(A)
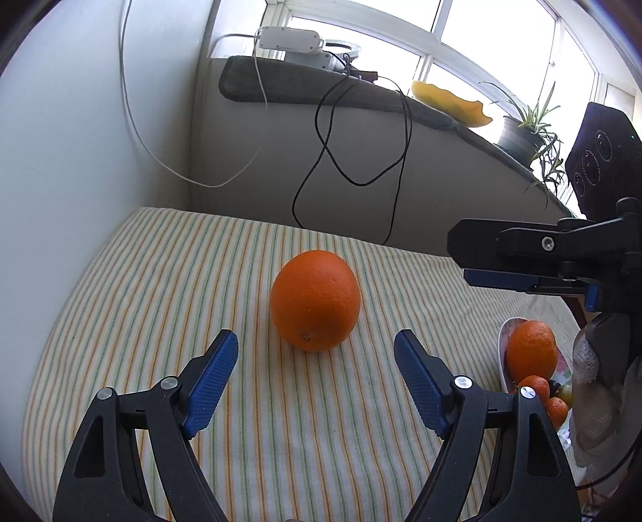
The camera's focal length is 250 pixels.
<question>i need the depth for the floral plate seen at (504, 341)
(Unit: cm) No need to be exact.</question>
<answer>19</answer>
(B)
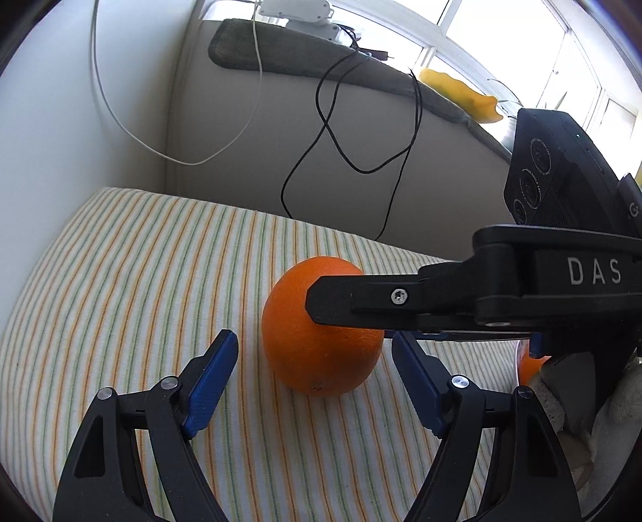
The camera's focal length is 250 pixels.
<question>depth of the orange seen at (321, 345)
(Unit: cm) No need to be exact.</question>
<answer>9</answer>
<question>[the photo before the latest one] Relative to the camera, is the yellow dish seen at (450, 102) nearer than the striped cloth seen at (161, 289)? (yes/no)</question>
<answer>No</answer>
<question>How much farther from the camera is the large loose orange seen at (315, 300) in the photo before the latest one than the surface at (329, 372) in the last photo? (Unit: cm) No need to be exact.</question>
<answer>5</answer>
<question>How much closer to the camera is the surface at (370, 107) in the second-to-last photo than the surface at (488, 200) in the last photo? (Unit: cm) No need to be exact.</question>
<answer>11</answer>
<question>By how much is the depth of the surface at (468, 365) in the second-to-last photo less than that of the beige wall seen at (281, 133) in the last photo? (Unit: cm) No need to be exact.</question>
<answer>13</answer>
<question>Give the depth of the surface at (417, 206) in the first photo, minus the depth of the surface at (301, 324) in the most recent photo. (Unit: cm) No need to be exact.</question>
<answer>38</answer>
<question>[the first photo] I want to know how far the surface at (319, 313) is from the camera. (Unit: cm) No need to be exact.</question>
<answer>14</answer>
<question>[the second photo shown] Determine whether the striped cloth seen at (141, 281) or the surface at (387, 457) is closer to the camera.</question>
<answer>surface at (387, 457)</answer>
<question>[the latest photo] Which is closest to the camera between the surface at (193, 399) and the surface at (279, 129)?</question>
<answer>surface at (193, 399)</answer>
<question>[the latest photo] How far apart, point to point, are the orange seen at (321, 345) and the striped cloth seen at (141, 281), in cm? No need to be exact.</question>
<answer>12</answer>
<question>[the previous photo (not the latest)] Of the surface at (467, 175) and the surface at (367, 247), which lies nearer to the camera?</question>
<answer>surface at (367, 247)</answer>
